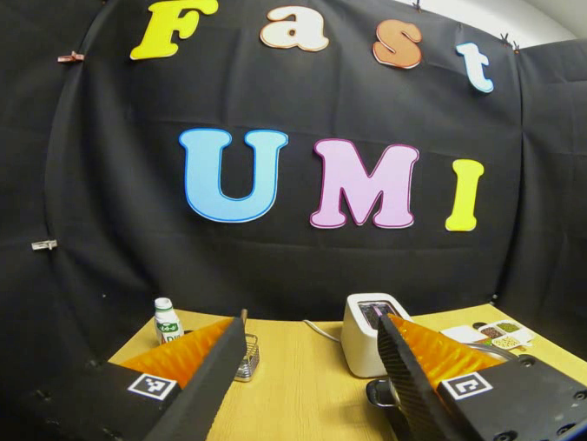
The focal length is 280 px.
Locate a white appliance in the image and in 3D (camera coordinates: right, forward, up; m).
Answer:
[368,331], at (0.148, 0.525, -0.264)

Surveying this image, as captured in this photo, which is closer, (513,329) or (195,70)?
(513,329)

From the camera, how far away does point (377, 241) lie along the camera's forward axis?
92.7 cm

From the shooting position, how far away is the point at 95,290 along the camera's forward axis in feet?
2.530

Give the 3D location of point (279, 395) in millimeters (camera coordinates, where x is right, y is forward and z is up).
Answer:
(-41, 493, -429)

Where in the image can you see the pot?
[378, 393]

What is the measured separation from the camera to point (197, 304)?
880 millimetres

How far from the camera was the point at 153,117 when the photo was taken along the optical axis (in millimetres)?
768

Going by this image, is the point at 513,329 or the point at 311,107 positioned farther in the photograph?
the point at 311,107

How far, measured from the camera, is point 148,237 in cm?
81.2

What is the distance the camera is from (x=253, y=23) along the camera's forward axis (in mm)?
743

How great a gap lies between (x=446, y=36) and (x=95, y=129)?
1462 millimetres

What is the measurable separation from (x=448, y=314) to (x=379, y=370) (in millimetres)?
405

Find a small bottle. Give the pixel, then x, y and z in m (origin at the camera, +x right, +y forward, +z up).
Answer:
[166, 320], at (-0.271, 0.518, -0.244)

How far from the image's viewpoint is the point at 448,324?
708 millimetres

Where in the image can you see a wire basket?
(248,357)

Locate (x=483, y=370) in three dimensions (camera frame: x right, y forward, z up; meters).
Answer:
(0.061, 0.065, -0.060)

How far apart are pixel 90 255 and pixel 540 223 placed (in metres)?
1.735

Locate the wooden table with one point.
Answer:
(294, 414)

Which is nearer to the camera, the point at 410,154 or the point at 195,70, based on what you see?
the point at 195,70

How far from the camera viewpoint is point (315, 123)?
0.843m

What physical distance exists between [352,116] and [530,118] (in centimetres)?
92.9
